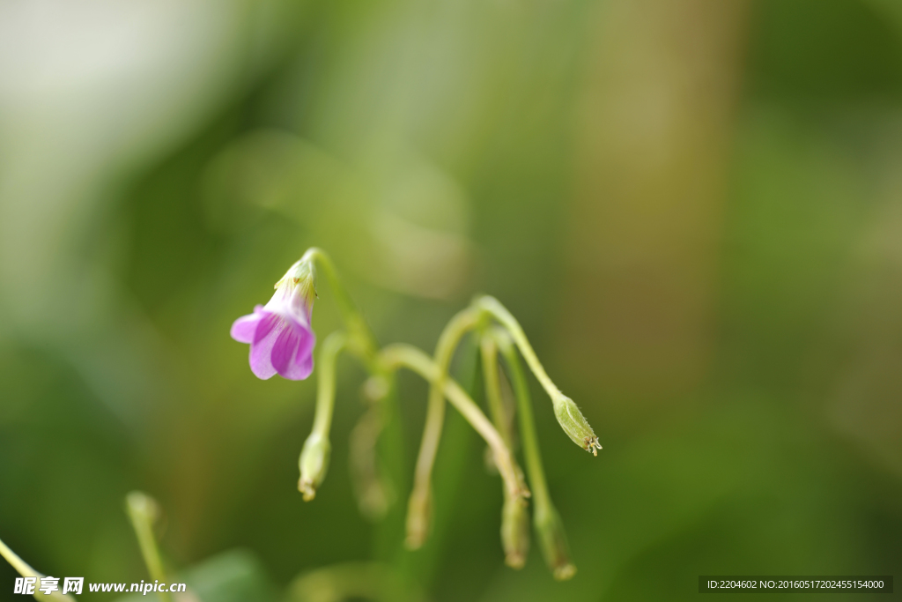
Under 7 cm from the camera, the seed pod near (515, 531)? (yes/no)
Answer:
No.
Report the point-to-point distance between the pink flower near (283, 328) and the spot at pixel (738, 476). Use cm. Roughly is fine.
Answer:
About 9 cm.
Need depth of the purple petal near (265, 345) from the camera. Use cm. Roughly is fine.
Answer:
About 11 cm.
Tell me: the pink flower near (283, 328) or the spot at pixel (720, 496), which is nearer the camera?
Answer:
The pink flower near (283, 328).
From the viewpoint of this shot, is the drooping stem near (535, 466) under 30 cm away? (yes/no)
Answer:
Yes.
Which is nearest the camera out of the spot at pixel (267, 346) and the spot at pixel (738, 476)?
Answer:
The spot at pixel (267, 346).
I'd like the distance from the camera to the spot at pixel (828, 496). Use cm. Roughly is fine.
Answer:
About 17 cm.
